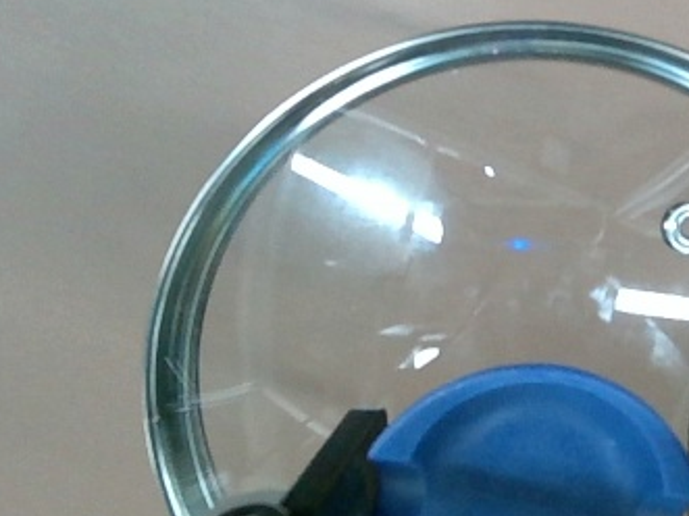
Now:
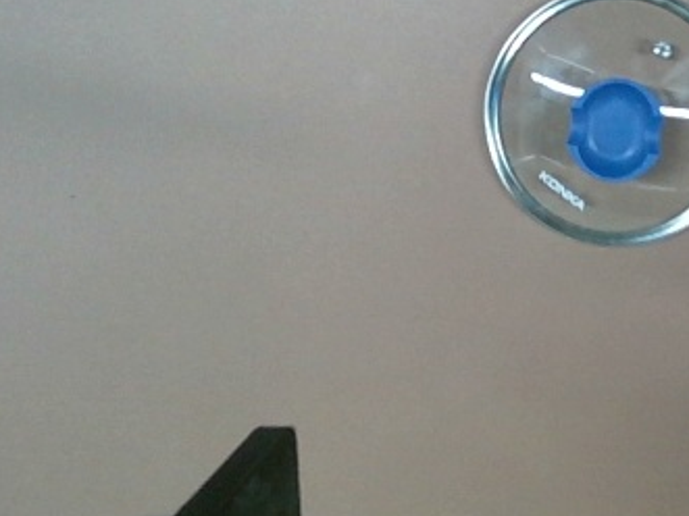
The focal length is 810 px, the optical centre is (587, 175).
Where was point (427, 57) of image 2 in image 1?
[86, 90]
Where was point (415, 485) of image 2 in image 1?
out of view
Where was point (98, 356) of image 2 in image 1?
out of view
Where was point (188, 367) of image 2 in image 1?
out of view
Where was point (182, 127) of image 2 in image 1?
out of view
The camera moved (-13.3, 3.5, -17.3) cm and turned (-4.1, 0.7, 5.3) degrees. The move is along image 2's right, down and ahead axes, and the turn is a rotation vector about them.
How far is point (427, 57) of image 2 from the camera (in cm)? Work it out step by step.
In image 1: (86, 90)
Lens distortion: small
With the camera's turn undone = (86, 90) rotated by (4.1, -0.7, -5.3) degrees = (60, 78)
Shift in x = 60 - 427 = -367 px
Pixels from centre = 60 - 587 = -527 px
Depth = (focal length * move right - pixels from centre * move ahead) / shift = (810 * (-13.3) - (-527) * (-17.3)) / (-367) = (-10773 - 9117.1) / (-367) = -19890.1 / (-367) = 54.2 cm
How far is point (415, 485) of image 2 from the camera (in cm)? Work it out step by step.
In image 1: out of view, so can't triangulate
Depth ≈ 59.8 cm
